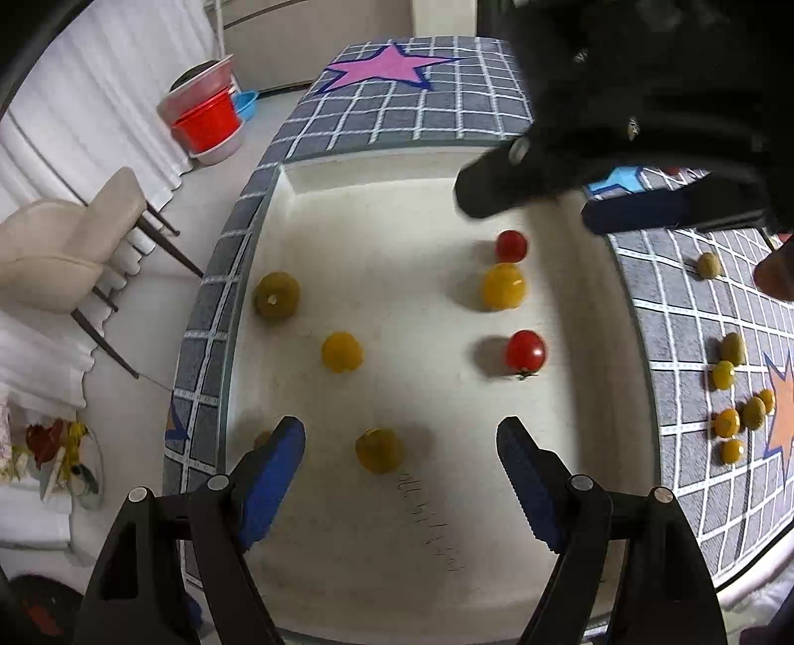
[request] How wide does the hand have to open to take the yellow-green tomato?
A: 0.046 m B: 0.021 m
[reply] B
[request] depth from camera for the grey checked tablecloth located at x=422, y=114
A: 0.248 m B: 0.507 m C: 0.121 m D: 1.037 m
[reply] A
[request] Of the two, the yellow-green tomato and the cream tray, which is closest to the camera?
A: the cream tray B: the yellow-green tomato
[reply] B
